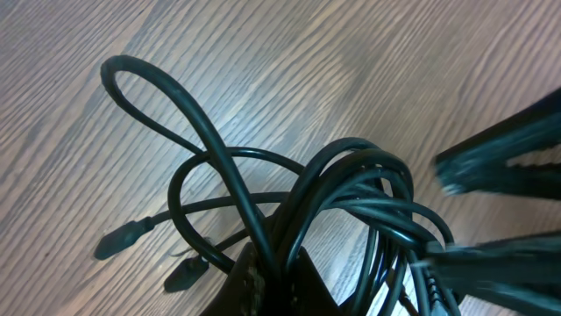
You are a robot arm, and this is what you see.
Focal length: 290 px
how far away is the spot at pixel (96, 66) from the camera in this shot Depth: 25.6 centimeters.
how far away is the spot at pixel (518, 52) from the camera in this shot Depth: 31.1 centimeters.
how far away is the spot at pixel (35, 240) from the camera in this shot Depth: 23.8 centimeters.
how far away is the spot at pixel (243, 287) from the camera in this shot Depth: 6.4 centimeters.
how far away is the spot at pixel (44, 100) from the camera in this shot Depth: 24.8 centimeters.
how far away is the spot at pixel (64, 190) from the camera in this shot Depth: 24.4 centimeters.
